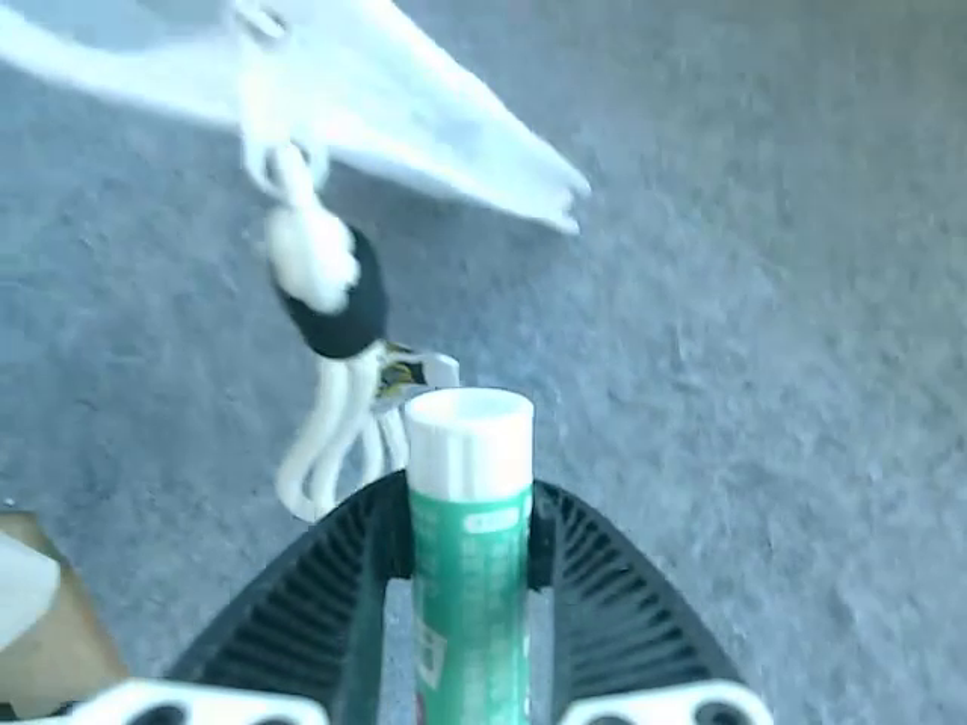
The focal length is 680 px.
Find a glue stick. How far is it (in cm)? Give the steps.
Location: (470, 574)
Edges: (414, 555), (528, 555)
Span in the image = 528 - 414 = 114 px
True span ≈ 1.9 cm
Depth = focal length · true span / span in the image = 680 · 1.9 / 114 = 11.3 cm
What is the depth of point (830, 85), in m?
0.321
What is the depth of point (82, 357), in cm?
24.4
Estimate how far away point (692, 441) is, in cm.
24.7
